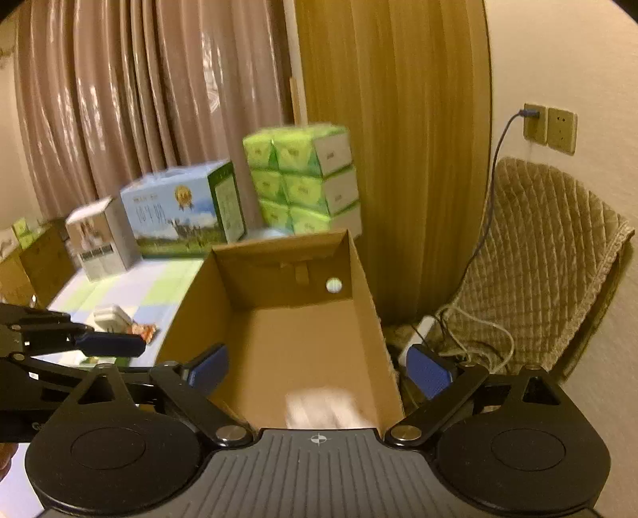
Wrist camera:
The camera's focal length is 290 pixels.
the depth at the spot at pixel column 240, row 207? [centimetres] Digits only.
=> 70.0
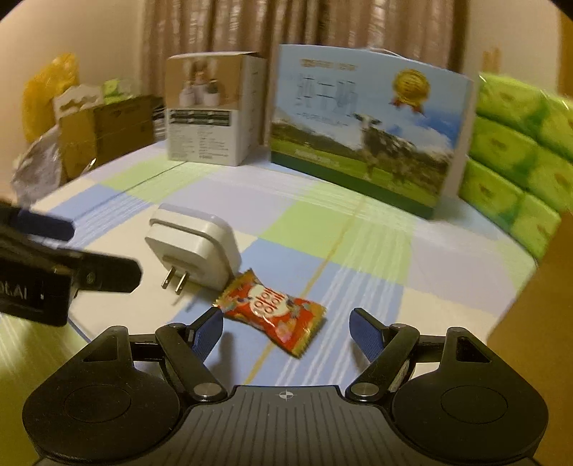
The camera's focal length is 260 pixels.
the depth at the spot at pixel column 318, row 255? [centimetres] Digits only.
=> 24.6
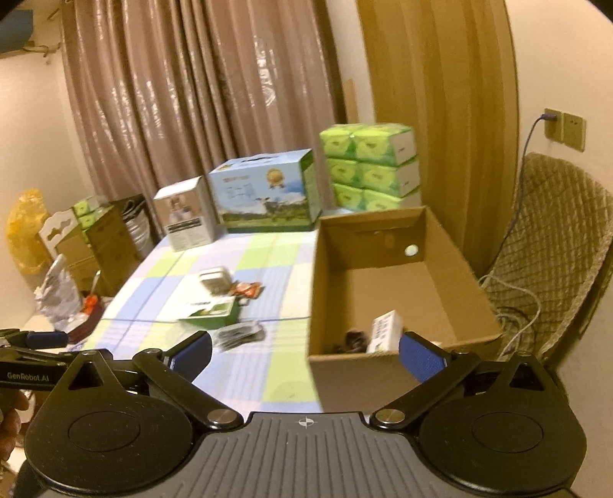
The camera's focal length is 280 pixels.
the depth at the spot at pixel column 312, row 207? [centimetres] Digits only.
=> 76.2
